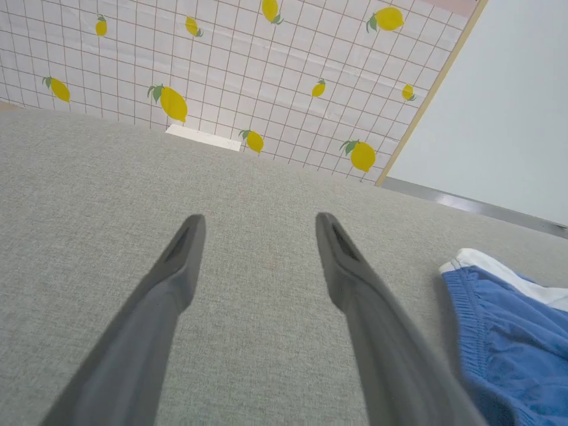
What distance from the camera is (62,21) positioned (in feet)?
2.072

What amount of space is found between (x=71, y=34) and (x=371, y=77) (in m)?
0.786

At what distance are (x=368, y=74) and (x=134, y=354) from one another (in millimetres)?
836

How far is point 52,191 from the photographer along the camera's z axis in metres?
0.210

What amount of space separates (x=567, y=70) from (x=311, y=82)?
2.721 feet

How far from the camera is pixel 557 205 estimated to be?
1255mm

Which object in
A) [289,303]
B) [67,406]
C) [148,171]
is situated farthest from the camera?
[148,171]

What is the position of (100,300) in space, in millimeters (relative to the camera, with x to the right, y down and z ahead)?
(-108, 52, 159)

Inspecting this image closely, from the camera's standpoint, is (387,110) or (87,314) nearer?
(87,314)

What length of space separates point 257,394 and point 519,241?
1.344 ft

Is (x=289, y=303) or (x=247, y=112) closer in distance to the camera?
(x=289, y=303)

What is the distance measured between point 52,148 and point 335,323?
0.302 metres

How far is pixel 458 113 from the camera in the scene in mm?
1008

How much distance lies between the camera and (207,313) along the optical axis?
0.576 ft

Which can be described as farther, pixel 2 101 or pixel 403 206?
pixel 2 101

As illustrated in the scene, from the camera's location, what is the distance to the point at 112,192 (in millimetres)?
229

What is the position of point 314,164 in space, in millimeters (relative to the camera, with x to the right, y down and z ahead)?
(91, -154, 906)

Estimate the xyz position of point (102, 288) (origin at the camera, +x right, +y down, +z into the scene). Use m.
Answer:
(-0.111, 0.046, 0.164)

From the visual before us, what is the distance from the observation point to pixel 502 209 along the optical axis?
1.266m

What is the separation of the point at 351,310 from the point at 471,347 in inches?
6.72

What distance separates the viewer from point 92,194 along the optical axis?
0.725 feet

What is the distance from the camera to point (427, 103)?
31.80 inches

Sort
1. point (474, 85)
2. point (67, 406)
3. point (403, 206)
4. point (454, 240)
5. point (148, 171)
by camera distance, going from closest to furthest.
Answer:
point (67, 406)
point (148, 171)
point (454, 240)
point (403, 206)
point (474, 85)
